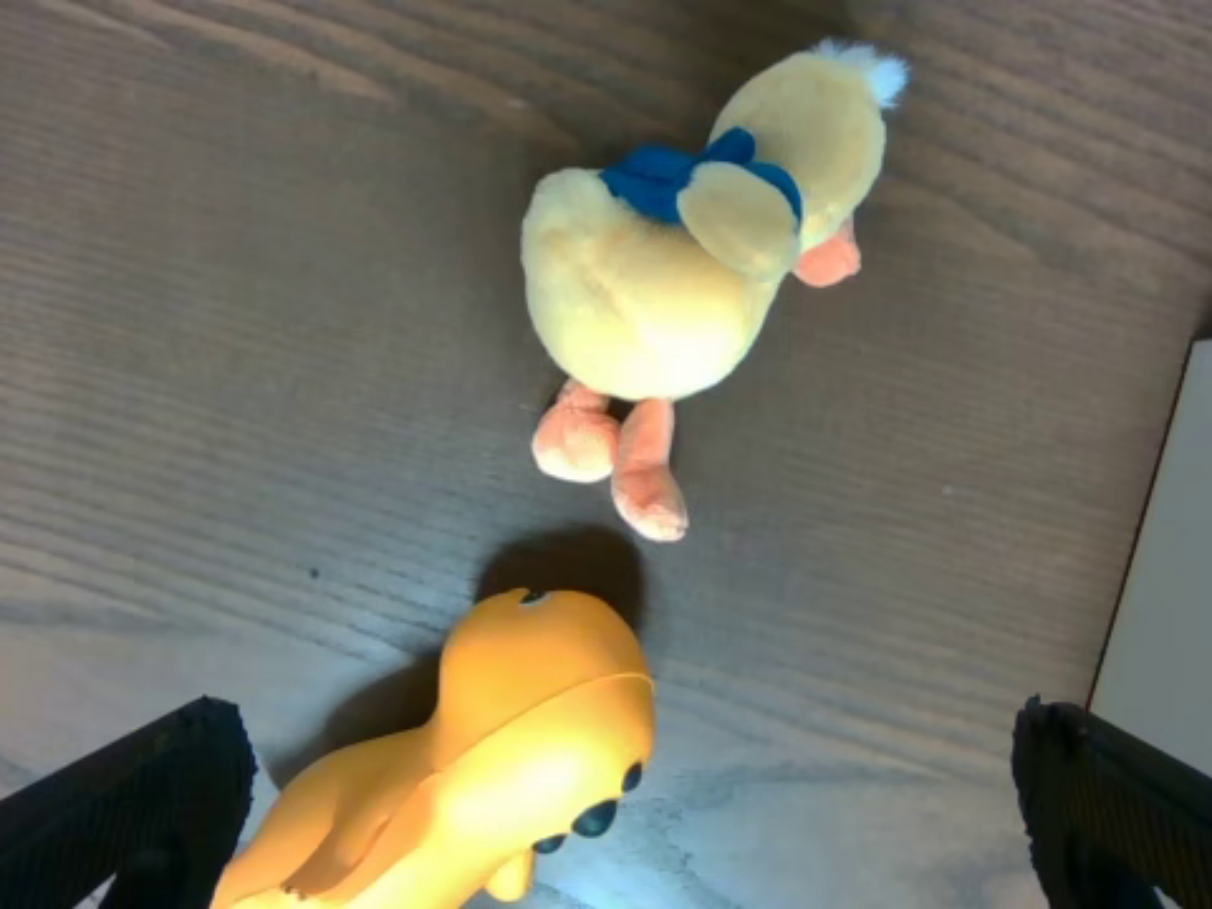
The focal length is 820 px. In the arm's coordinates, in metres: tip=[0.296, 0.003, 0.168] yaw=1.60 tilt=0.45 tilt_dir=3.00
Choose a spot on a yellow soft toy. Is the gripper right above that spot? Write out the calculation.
Yellow soft toy: at (672, 236)
Where the gripper would land: (580, 550)
Error right in the picture ~ 0.022 m
Error up in the picture ~ 0.087 m
Picture right, in the arm's axes = (cos(yaw), sin(yaw)) = (cos(1.60), sin(1.60)) = (-0.029, 1.000)
Picture up, in the arm's axes = (-sin(yaw), cos(yaw)) = (-1.000, -0.029)
Move = error right * picture right + error up * picture up = 0.022 * (-0.029, 1.000) + 0.087 * (-1.000, -0.029) = (-0.088, 0.019) m
Goal = tip + move = (0.296, 0.003) + (-0.088, 0.019) = (0.208, 0.022) m
Distance to move = sqrt((-0.088)**2 + 0.019**2) = 0.090 m
Lined up (within 0.02 m)? 0.090 >= 0.02, so no
